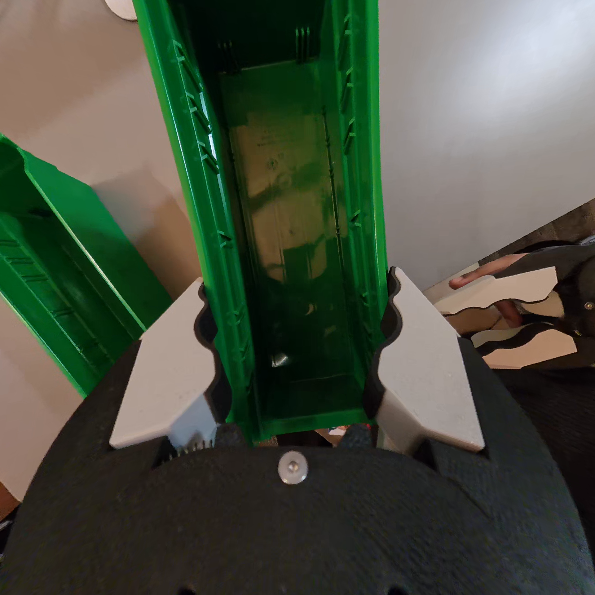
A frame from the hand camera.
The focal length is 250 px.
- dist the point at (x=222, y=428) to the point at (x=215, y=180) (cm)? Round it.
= 15
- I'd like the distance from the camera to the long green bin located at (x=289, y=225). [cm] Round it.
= 21
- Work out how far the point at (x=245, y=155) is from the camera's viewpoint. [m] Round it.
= 0.20
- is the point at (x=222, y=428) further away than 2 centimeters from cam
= Yes.
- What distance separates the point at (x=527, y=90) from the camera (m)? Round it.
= 0.32
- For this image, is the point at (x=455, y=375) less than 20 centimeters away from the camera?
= Yes.
